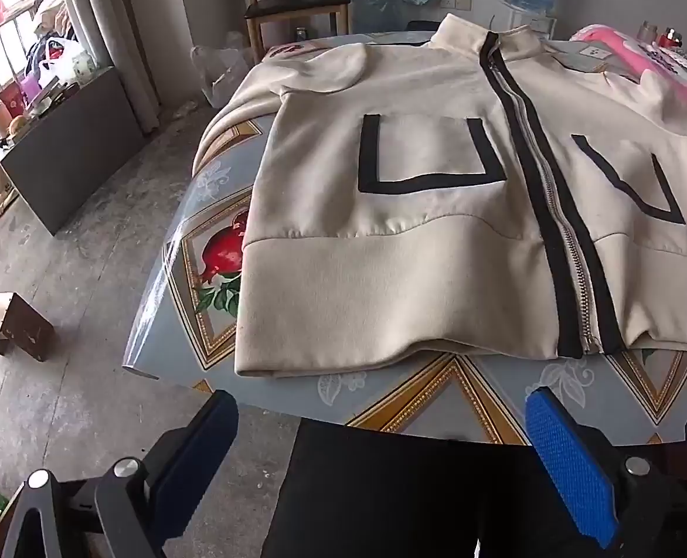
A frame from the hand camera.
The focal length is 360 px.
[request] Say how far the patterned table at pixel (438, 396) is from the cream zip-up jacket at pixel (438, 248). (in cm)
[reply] 9.4 cm
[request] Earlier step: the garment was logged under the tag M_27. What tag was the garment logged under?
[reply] M_27
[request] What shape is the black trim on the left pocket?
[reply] A squared U shape
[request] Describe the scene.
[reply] A cream zip-up jacket with black trim lies spread out on a table with a patterned, glossy covering. Two gripper fingers with blue pads show at the bottom of the view. Behind and to the left are a bare grey floor, a curtain, a chair and a dark cabinet with items piled on it.
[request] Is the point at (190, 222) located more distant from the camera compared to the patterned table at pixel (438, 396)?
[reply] yes
